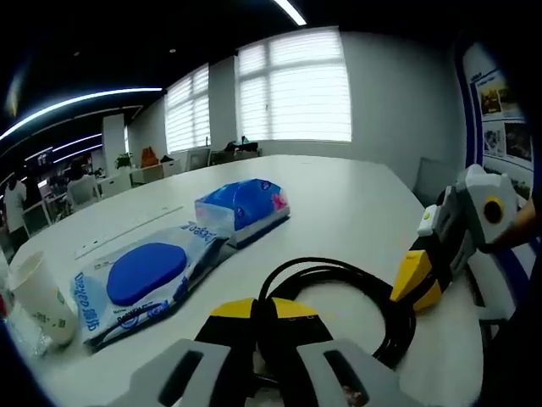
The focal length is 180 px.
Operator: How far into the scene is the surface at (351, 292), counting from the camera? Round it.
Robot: 15 cm
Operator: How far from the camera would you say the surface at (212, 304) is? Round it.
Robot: 15 cm
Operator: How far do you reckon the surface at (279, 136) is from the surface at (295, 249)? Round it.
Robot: 258 cm
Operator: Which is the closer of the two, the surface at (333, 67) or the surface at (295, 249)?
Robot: The surface at (295, 249)
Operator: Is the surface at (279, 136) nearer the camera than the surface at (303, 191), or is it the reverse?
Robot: The surface at (303, 191)
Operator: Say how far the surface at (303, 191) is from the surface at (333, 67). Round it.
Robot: 231 cm
